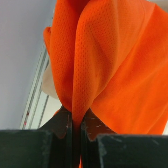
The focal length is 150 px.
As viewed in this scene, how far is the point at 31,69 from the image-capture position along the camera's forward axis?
43.4cm

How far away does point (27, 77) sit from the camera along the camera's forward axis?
0.426 metres

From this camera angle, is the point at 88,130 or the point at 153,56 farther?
the point at 153,56

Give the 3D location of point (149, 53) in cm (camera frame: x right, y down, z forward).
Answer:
(8.2, -3.9, 19.4)

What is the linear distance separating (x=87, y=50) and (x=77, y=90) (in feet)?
0.084

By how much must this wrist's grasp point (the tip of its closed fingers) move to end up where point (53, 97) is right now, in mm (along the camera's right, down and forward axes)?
(-68, 15, 223)

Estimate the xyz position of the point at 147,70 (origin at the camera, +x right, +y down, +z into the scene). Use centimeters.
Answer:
(7.9, -1.7, 19.3)

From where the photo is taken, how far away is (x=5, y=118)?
15.70 inches

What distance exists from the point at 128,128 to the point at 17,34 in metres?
0.317

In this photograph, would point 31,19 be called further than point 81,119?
Yes

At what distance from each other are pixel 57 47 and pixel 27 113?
375mm

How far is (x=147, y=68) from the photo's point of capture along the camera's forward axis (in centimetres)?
19.4

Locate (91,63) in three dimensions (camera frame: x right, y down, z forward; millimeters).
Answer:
(5, -14, 100)

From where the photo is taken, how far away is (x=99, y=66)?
11.3cm

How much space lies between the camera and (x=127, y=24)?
0.134 meters

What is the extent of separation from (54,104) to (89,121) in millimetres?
293

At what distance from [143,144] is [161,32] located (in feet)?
0.679

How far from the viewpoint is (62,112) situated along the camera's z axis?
0.107m

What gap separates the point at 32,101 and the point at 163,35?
351mm

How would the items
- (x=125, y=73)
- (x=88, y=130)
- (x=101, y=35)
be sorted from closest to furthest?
(x=88, y=130)
(x=101, y=35)
(x=125, y=73)

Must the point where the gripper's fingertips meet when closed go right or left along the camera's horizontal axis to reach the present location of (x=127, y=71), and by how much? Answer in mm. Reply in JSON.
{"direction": "right", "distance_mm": 58}

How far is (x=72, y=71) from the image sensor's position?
0.104m

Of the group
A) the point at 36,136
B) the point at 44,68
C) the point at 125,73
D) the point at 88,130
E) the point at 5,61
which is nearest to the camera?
the point at 36,136

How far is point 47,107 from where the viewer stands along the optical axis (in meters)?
0.381

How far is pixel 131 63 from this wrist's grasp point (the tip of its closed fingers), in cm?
8.4

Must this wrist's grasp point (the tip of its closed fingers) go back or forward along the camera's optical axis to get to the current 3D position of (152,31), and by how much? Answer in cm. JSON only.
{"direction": "forward", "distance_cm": 4.6}
